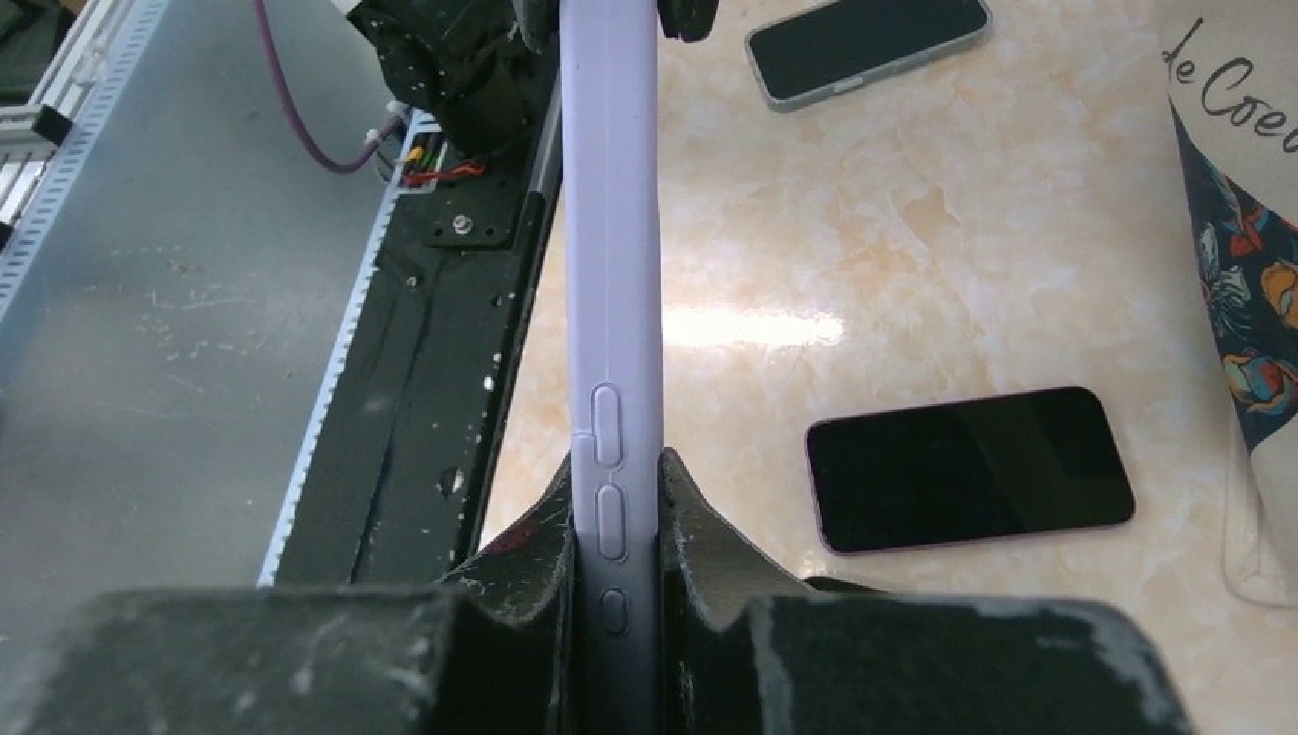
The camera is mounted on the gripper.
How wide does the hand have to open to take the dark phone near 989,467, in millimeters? approximately 69 millimeters
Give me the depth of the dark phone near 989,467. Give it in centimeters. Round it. approximately 33 centimeters
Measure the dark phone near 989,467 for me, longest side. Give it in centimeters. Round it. approximately 14 centimeters
